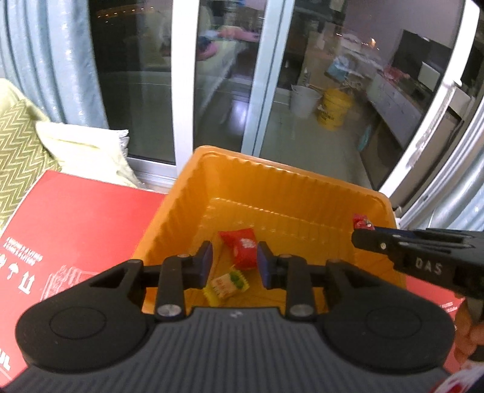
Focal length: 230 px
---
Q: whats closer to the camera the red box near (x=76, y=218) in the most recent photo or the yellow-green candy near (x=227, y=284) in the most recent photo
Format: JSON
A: {"value": "yellow-green candy"}
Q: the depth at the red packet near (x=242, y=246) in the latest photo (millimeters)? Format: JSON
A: {"value_mm": 231}
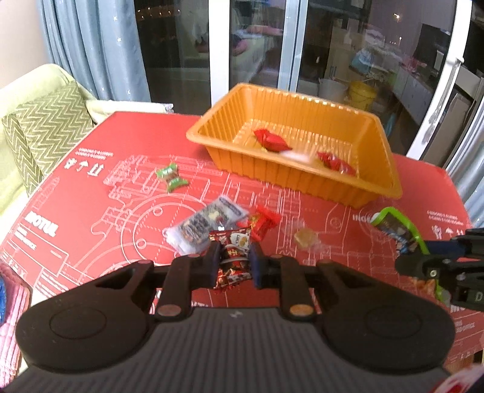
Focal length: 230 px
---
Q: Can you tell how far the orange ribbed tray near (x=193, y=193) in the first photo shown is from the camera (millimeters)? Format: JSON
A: {"value_mm": 261}
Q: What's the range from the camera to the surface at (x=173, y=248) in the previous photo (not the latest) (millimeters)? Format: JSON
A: {"value_mm": 221}
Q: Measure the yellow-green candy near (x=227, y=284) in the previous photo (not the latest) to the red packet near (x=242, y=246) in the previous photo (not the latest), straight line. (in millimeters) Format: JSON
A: {"value_mm": 43}
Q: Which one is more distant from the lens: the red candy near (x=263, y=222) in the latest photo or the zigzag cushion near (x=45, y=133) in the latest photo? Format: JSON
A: {"value": "zigzag cushion"}
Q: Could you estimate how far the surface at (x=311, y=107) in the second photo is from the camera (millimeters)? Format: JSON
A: {"value_mm": 369}
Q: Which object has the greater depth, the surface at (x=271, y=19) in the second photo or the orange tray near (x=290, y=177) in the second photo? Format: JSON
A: {"value": "surface at (x=271, y=19) in the second photo"}
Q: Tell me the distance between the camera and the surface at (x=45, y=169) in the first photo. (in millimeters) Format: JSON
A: {"value_mm": 650}
